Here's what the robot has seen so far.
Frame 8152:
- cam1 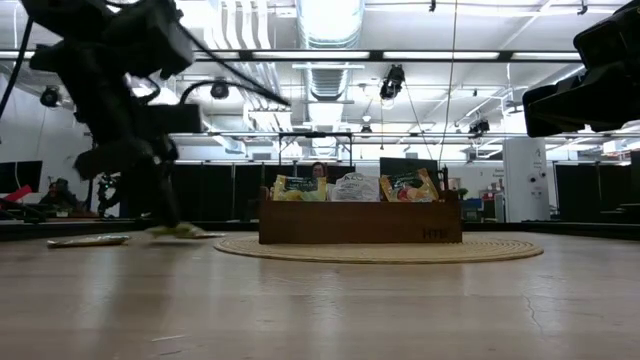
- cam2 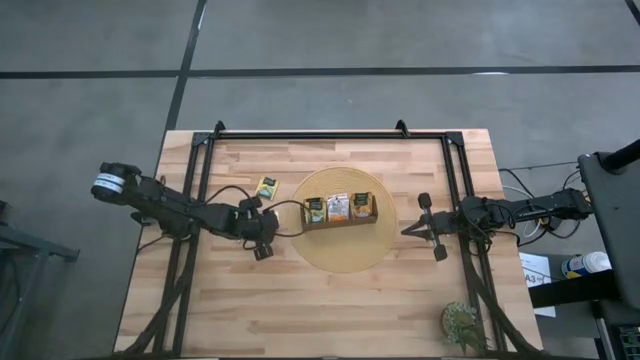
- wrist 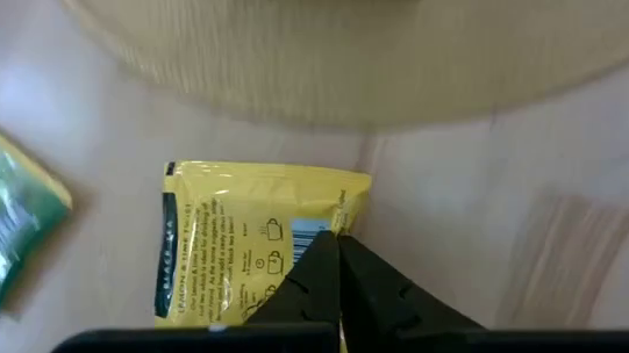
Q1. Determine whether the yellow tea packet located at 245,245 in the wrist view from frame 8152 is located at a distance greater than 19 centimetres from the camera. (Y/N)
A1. N.

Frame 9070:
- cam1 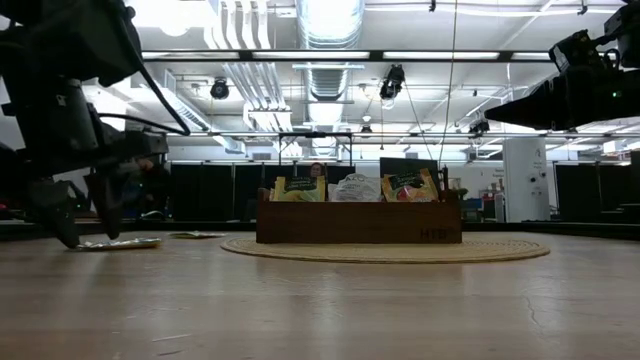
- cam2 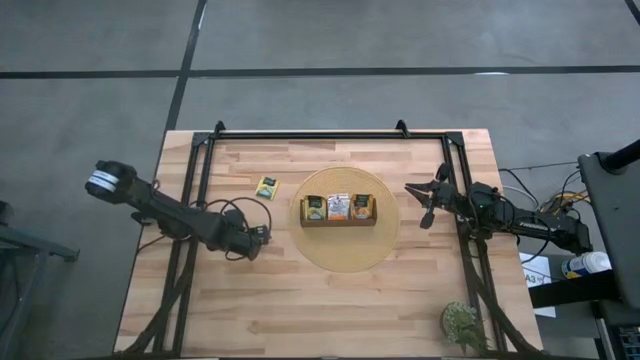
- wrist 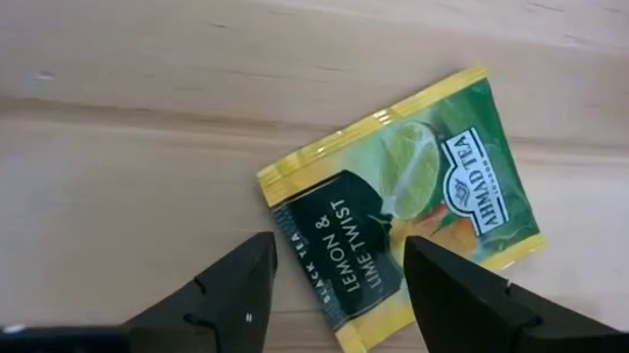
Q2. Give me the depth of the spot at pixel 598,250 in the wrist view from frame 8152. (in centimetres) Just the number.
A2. 12.7

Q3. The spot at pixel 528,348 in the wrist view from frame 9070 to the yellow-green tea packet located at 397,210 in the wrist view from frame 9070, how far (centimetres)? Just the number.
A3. 6.3

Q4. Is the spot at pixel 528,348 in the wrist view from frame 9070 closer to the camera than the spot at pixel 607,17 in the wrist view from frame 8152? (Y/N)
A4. Y.

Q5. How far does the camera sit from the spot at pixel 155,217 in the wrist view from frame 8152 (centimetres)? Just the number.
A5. 15.2

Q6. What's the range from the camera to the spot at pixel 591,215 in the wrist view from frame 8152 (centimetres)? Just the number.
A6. 12.9

